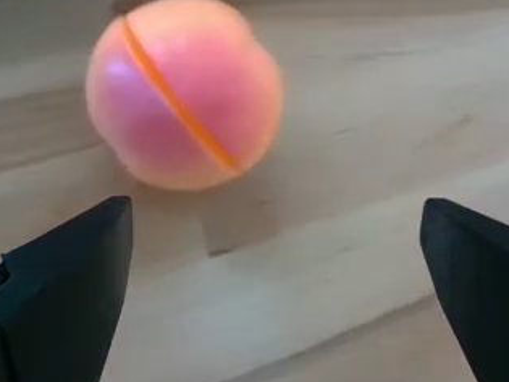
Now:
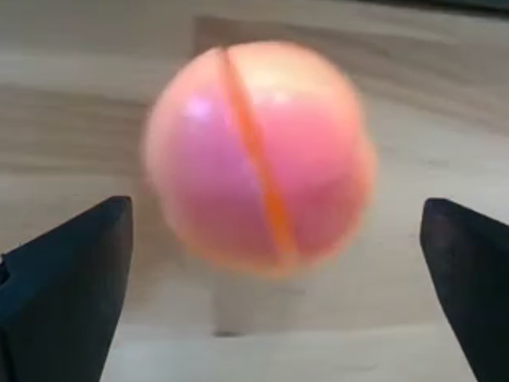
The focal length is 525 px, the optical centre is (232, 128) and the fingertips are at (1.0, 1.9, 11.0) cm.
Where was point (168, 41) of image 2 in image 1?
[93, 27]
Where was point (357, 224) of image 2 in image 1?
[270, 123]
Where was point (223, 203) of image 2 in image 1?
[156, 135]
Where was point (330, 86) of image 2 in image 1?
[213, 18]
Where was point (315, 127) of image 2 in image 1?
[208, 53]
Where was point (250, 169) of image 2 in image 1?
[167, 103]
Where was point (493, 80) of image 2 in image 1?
out of view
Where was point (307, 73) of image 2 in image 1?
[190, 13]
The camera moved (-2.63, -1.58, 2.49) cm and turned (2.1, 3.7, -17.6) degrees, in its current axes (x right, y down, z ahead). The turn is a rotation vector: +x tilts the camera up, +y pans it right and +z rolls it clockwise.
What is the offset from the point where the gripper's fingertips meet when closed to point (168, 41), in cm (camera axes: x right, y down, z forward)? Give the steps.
Match in image 1: (93, 27)
Lens distortion: small
Corrected for the turn = (93, 27) rotated by (-2.1, -3.7, 17.6) degrees = (93, 2)
Shift in x = 93 - 168 = -75 px
Pixels from centre = 93 - 232 = -139 px
Depth = (focal length × move right - pixels from centre × move ahead) / shift = (525 × (-2.63) - (-139) × 2.49) / (-75) = (-1380.75 - (-346.11)) / (-75) = -1034.64 / (-75) = 13.8 cm
Right of the camera = (x - centre x) × depth / focal length = (168 - 232) × 13.8 / 525 = -1.7 cm
Down from the camera = (y - centre y) × depth / focal length = (41 - 128) × 13.8 / 525 = -2.3 cm
From the fingertips = (right, down, depth) - fingertips = (-1.7, -2.3, 13.8) - (1.0, 1.9, 11.0) = (-2.7, -4.2, 2.8) cm
Between the fingers? no
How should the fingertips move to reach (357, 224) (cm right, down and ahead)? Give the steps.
Match in image 1: (270, 123)
Lens distortion: small
Corrected for the turn = (270, 123) rotated by (-2.1, -3.7, 17.6) degrees = (233, 148)
Shift in x = 233 - 357 = -124 px
Pixels from centre = 233 - 232 = 1 px
Depth = (focal length × move right - pixels from centre × move ahead) / shift = (525 × (-2.63) - 1 × 2.49) / (-124) = (-1380.75 - 2.49) / (-124) = -1383.24 / (-124) = 11.2 cm
Right of the camera = (x - centre x) × depth / focal length = (357 - 232) × 11.2 / 525 = 2.7 cm
Down from the camera = (y - centre y) × depth / focal length = (224 - 128) × 11.2 / 525 = 2.0 cm
From the fingertips = (right, down, depth) - fingertips = (2.7, 2.0, 11.2) - (1.0, 1.9, 11.0) = (1.7, 0.1, 0.2) cm
Between the fingers? yes
